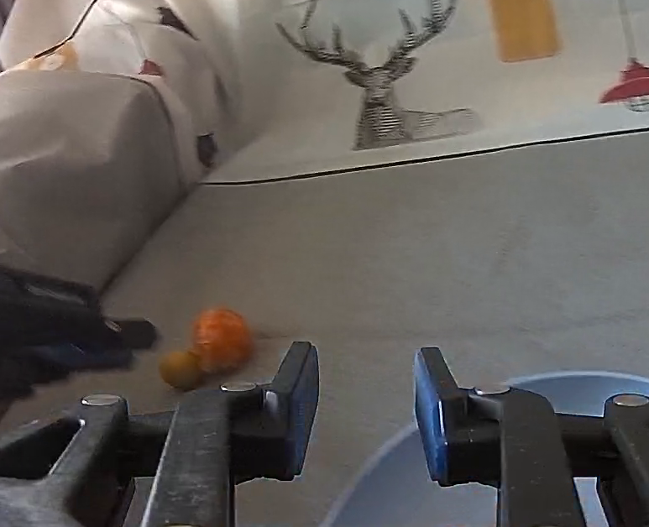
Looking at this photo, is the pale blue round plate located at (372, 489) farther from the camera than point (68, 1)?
no

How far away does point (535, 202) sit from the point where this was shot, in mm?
The depth is 438 millimeters.

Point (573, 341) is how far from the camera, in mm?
Point (573, 341) sits about 329 millimeters away.

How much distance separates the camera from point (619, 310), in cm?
33 centimeters, roughly.

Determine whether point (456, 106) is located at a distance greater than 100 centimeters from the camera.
no

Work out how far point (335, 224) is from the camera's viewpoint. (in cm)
It's 50 centimeters away.

